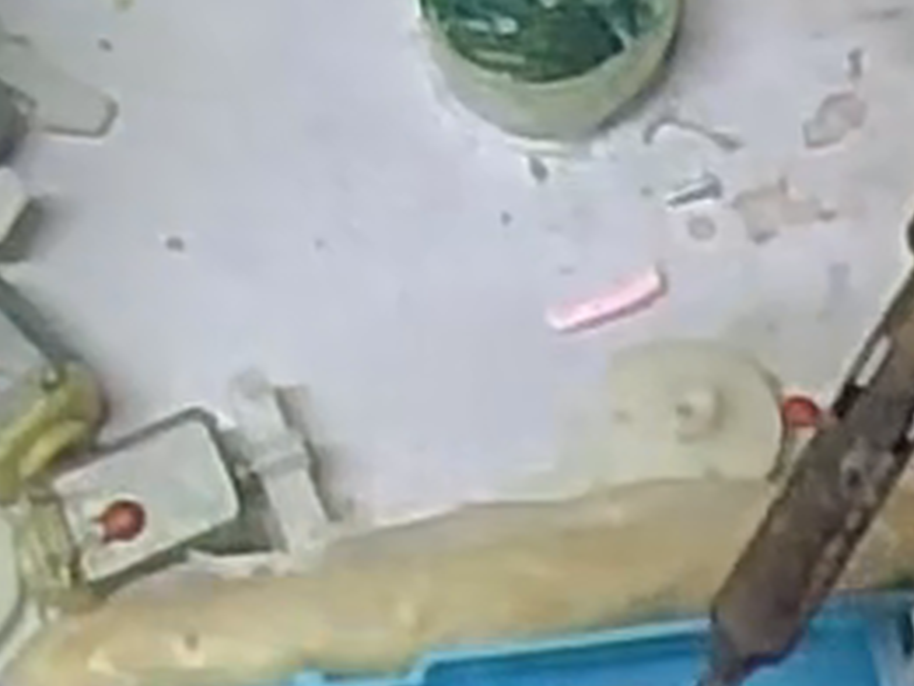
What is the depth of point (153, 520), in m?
0.260
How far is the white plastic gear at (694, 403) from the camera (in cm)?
27.2
